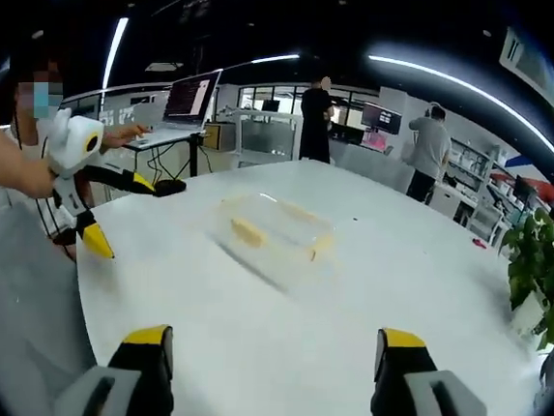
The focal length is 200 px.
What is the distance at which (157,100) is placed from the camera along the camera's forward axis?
4.300 m

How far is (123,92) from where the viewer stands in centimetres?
363.6

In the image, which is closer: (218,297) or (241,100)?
(218,297)

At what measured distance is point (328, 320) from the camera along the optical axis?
0.226 m

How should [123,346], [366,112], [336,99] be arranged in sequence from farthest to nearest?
[336,99], [366,112], [123,346]

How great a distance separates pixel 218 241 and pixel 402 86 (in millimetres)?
5304

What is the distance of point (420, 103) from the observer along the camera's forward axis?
135.63 inches

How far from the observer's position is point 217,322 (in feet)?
0.670

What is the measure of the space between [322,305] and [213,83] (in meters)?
0.754

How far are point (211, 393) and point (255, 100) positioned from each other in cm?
611.8

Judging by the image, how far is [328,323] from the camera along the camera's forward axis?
8.74 inches

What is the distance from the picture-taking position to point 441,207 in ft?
6.772

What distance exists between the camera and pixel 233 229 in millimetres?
290

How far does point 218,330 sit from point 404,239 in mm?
487

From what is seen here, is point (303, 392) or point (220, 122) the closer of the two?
point (303, 392)

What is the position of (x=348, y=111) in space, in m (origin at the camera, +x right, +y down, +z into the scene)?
(1.816, -2.503, 4.579)

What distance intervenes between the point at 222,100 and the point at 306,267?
21.149 feet

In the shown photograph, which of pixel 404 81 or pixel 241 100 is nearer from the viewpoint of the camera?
pixel 404 81

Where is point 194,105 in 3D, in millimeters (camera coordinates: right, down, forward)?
(-308, -402, 668)

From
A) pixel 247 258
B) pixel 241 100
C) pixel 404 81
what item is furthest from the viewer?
pixel 241 100

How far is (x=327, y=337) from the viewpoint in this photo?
0.666 ft

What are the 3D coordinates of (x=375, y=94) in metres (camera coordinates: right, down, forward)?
(2.451, -2.922, 4.104)

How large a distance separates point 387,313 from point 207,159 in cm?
404.5
